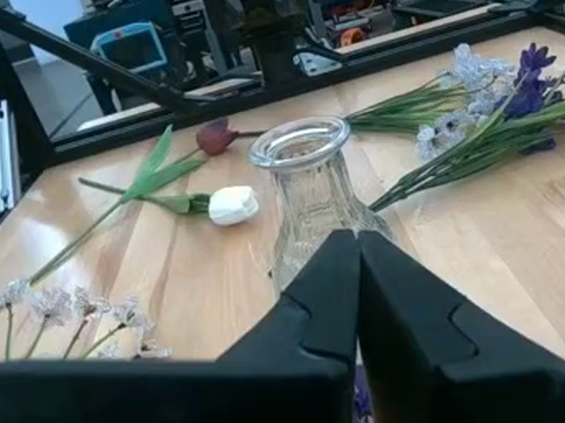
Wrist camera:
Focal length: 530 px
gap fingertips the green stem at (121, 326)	31 cm
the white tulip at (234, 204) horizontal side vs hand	Left
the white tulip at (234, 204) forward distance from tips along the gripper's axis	31 cm
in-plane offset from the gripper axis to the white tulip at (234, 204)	Left by 7 cm, down by 14 cm
